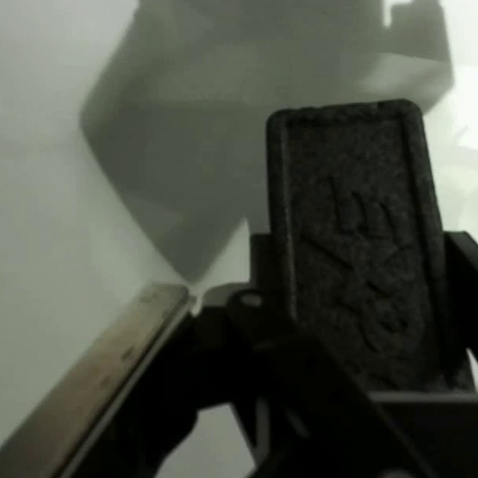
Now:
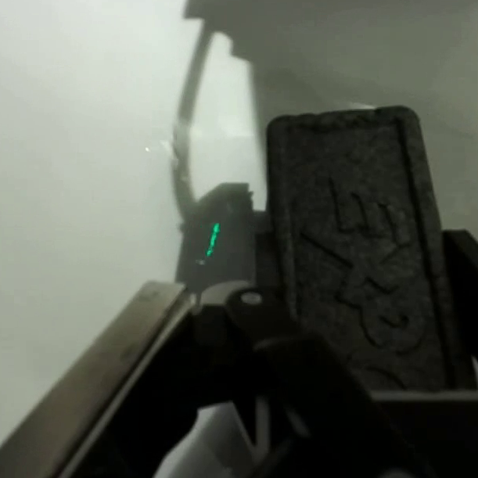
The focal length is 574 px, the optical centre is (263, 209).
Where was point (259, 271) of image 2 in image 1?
on the gripper
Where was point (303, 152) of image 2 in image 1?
moved
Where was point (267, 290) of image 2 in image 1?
on the gripper
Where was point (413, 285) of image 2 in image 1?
moved
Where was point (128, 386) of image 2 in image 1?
on the gripper
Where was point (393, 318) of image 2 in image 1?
moved
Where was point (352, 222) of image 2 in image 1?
moved
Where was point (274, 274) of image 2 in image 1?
on the gripper
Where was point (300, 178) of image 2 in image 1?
moved
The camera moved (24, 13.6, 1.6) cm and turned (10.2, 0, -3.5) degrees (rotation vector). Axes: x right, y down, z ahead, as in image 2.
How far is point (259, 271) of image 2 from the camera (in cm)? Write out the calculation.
In image 1: it moves with the camera, so can't triangulate
Estimated depth ≈ 14.0 cm
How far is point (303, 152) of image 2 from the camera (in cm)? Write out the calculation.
In image 1: it moved, so can't triangulate
Estimated depth ≈ 17.2 cm
